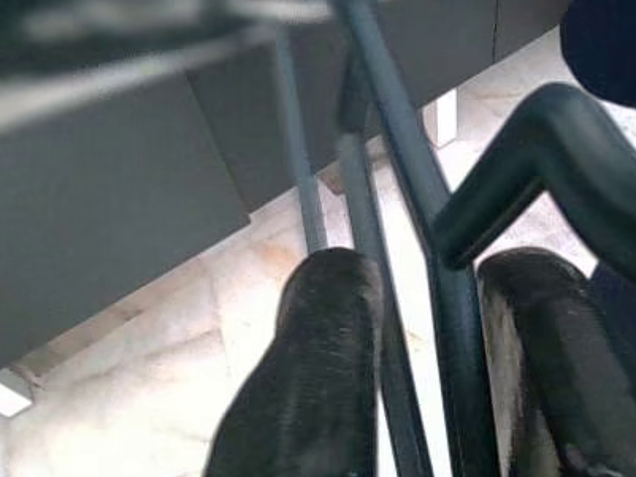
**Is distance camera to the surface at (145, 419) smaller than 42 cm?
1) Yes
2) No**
2

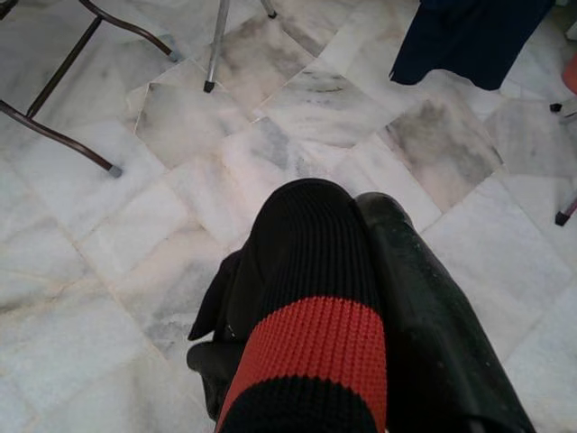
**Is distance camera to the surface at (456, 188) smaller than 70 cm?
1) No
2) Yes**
1

